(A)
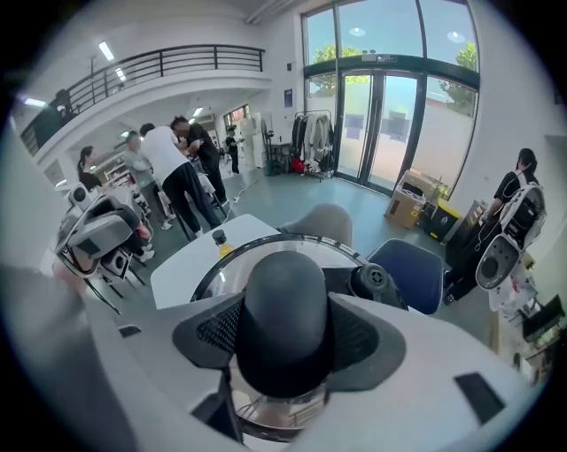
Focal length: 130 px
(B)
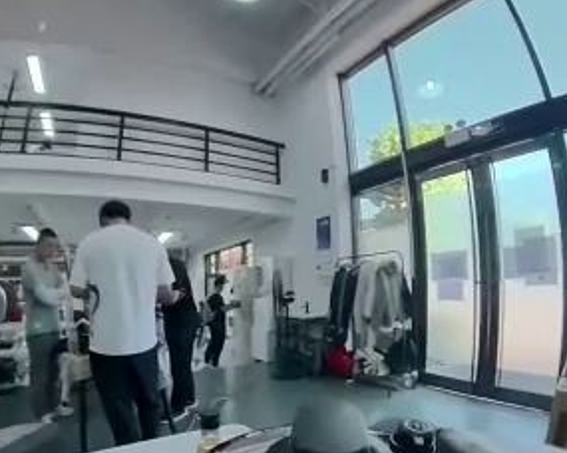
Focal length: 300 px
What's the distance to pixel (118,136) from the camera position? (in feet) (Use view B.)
12.9
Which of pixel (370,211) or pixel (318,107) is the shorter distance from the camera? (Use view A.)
pixel (370,211)
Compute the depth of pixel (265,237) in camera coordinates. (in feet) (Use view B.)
19.6
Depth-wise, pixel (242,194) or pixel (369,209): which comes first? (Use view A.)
pixel (369,209)
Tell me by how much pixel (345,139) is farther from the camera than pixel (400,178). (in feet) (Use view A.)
1.6
